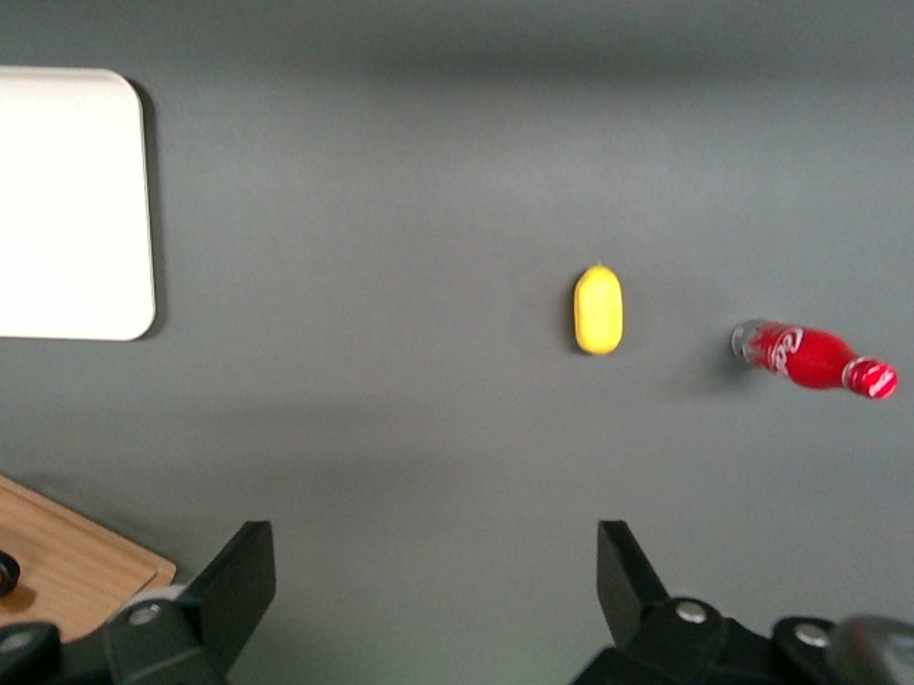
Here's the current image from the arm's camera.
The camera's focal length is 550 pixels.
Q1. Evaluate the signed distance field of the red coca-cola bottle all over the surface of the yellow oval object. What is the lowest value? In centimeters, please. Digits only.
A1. 12.6

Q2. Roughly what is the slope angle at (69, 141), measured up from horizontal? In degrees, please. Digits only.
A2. 0

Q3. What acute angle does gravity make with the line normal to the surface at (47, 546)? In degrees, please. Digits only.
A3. 83

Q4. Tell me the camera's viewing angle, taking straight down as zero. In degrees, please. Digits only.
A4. 10

